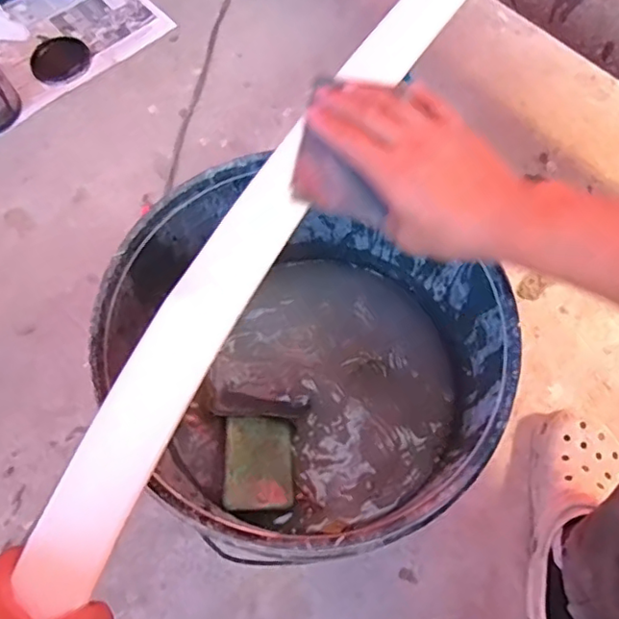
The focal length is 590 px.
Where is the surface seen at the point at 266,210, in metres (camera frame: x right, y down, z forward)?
(-0.029, -0.067, 0.402)

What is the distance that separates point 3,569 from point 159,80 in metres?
0.79

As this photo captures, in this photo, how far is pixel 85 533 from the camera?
0.33 metres

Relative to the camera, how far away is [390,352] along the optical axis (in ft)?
1.92

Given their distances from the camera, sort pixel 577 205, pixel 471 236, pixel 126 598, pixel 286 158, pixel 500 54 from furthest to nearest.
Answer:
1. pixel 500 54
2. pixel 126 598
3. pixel 286 158
4. pixel 471 236
5. pixel 577 205

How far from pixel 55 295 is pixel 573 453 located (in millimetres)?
667

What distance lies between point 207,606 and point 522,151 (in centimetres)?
73.4

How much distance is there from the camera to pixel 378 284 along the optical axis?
0.60 m

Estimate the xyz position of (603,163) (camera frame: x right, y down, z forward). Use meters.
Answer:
(0.434, -0.215, 0.871)

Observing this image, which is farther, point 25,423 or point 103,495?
point 25,423

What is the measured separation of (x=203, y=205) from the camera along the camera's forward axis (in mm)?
499

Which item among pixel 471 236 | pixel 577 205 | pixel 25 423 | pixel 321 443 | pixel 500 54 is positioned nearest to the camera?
pixel 577 205

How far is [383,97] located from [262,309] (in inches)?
10.18

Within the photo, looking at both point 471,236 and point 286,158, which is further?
point 286,158

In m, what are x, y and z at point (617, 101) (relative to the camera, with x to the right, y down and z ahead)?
(0.467, -0.315, 0.892)

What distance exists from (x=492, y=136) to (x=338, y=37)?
11.21 inches

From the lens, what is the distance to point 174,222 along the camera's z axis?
49.4 cm

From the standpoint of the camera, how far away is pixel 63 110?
0.91 m

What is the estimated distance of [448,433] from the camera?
529 millimetres

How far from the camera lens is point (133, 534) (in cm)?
65.6

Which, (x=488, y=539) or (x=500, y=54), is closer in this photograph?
(x=488, y=539)

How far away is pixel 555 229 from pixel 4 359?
68.2 centimetres

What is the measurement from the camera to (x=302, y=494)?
520 millimetres
